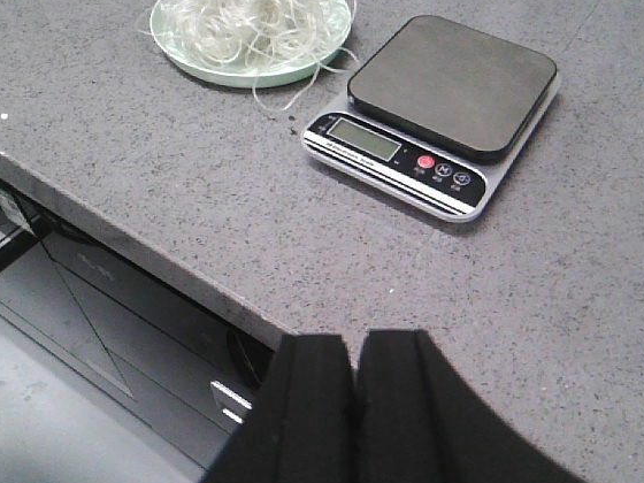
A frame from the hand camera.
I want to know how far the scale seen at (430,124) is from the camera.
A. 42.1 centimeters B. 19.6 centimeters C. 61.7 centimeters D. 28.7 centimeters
A
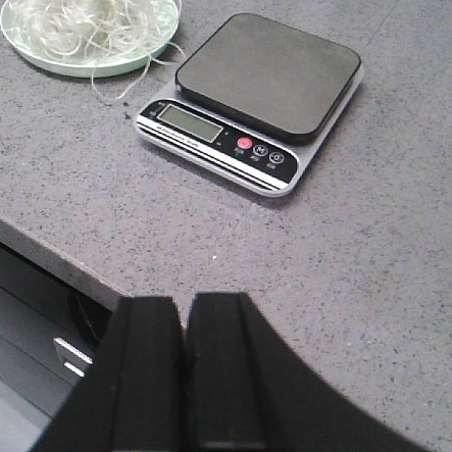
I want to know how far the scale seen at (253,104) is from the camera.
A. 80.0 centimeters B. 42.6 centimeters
B
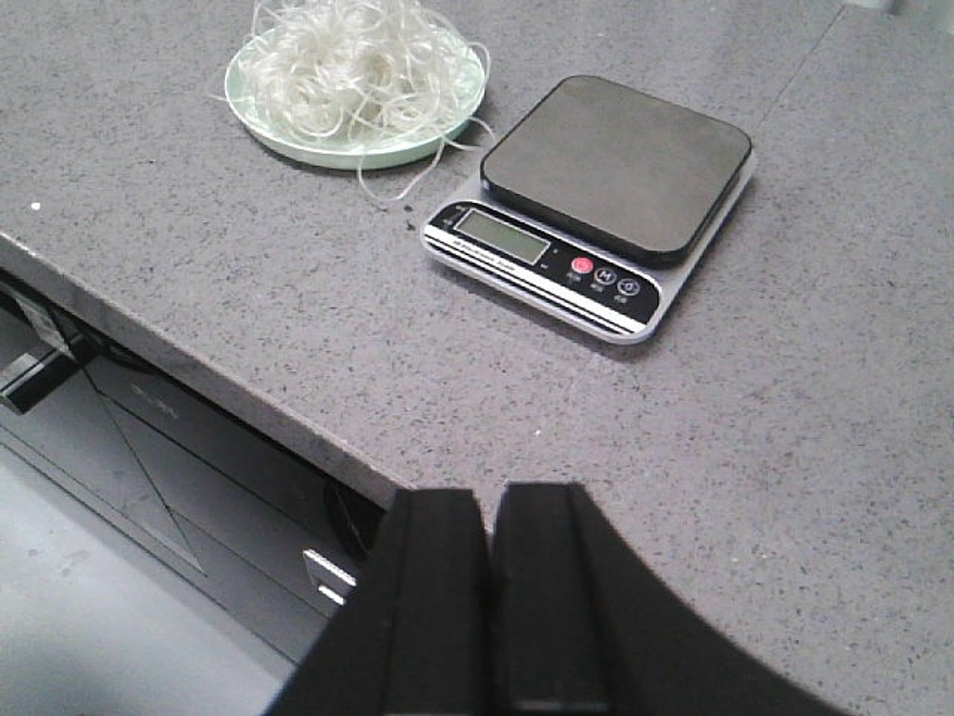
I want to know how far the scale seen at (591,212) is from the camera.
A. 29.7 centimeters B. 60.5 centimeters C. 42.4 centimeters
C
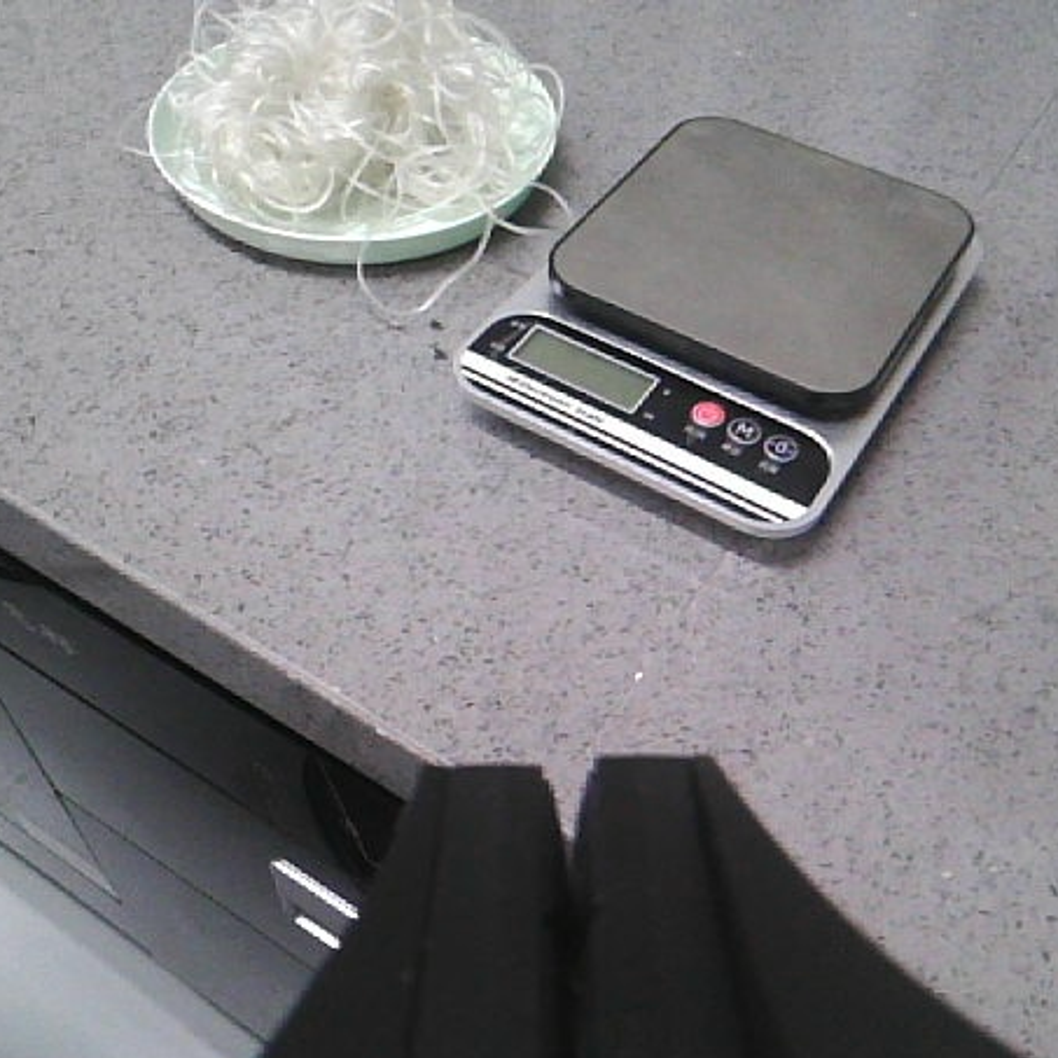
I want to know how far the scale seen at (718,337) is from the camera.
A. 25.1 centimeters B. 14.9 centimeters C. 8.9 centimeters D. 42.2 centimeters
D
